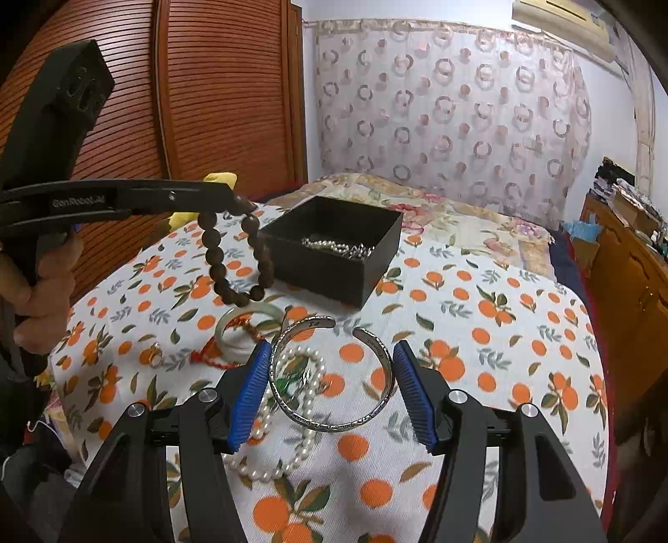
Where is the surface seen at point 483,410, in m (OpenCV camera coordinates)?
(0.050, 0.043, 0.067)

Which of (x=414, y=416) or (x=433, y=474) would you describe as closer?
(x=414, y=416)

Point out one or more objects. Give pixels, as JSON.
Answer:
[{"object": "small ring", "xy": [155, 355]}, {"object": "black box", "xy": [334, 251]}, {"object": "pale jade bangle", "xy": [246, 330]}, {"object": "silver cuff bangle", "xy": [332, 376]}, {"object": "pearl strand", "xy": [284, 418]}]

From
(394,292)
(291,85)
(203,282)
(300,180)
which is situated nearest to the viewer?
(394,292)

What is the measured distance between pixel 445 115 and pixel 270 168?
1387 mm

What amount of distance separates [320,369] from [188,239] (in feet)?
1.114

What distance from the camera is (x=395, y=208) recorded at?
1177 millimetres

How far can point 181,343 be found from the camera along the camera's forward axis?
219 millimetres

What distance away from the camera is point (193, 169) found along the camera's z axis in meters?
0.805

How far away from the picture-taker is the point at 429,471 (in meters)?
0.129

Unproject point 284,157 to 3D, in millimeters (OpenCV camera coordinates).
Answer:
(-255, -671, 1256)

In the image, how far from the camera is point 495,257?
0.834m

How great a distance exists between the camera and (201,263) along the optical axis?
0.328m

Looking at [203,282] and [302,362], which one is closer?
[302,362]

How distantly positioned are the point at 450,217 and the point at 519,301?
96.7 centimetres

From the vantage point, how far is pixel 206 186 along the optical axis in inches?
5.15

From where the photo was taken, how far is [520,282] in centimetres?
27.8

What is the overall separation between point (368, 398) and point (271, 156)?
1268 mm
